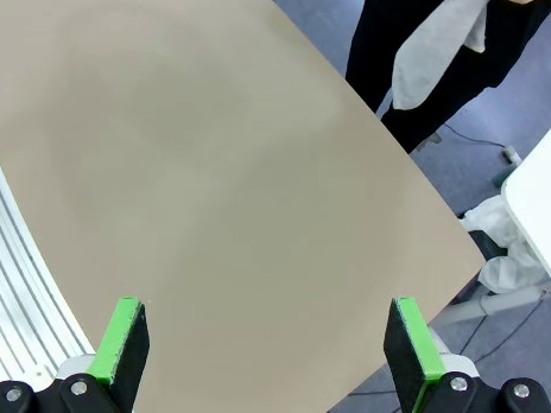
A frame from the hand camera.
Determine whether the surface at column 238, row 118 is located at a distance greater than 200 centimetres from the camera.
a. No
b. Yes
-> a
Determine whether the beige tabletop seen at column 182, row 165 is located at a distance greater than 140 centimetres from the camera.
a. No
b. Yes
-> a
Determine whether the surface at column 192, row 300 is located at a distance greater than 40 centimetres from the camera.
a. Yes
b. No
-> a
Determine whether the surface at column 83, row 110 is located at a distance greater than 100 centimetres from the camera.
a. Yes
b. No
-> b
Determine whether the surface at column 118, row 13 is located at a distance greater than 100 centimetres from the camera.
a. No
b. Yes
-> a
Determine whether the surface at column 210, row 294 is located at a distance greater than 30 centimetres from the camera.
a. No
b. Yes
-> b
